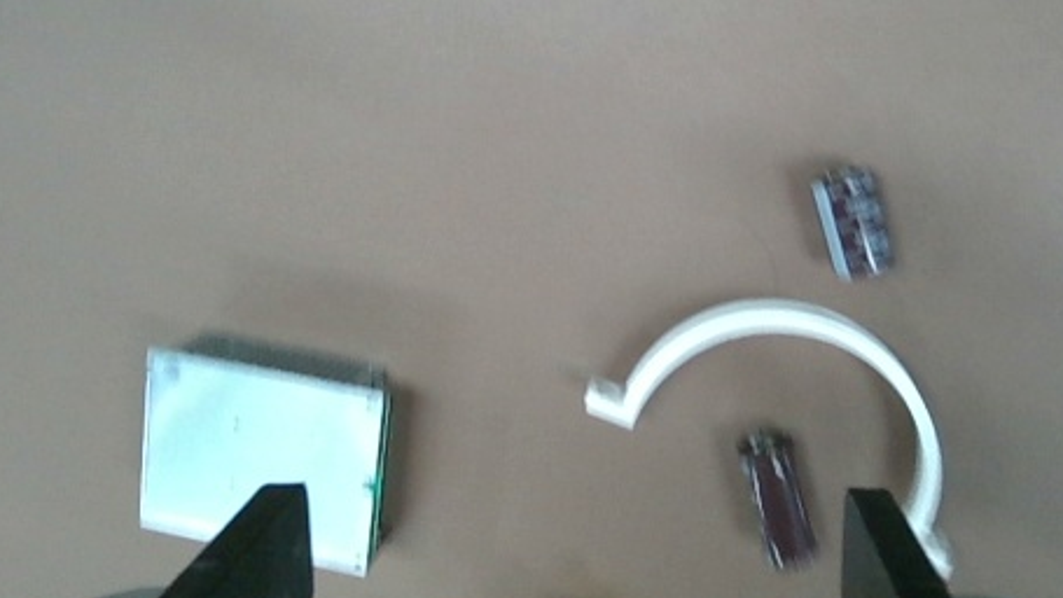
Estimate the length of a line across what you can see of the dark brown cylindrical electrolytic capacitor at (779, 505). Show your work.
Actual span ≈ 6.9 cm
Opposite edges: (761, 431), (795, 567)
Span in the image = √((795 − 761)² + (567 − 431)²) = 140 px
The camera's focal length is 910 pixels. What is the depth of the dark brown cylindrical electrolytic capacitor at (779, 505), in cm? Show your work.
Distance = focal length × actual span ÷ span in the image = 910 × 6.9 ÷ 140 = 44.9 cm
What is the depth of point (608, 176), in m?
0.462
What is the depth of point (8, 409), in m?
0.523
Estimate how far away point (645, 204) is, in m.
0.462
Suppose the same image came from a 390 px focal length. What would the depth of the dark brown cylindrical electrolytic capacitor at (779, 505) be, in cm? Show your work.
Distance = focal length × actual span ÷ span in the image = 390 × 6.9 ÷ 140 = 19.2 cm
